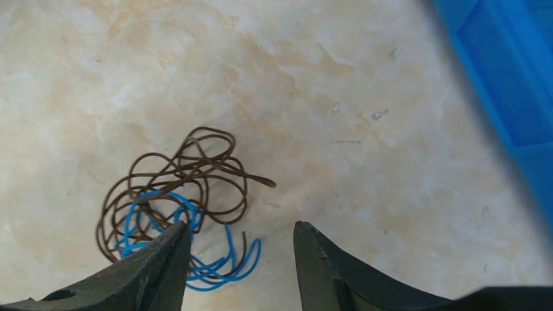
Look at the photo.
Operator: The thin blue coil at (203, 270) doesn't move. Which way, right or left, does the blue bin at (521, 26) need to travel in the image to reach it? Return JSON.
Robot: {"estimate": "left"}
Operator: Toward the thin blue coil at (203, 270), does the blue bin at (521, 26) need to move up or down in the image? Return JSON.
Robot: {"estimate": "down"}
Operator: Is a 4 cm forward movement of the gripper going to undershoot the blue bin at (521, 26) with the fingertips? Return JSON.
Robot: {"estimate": true}
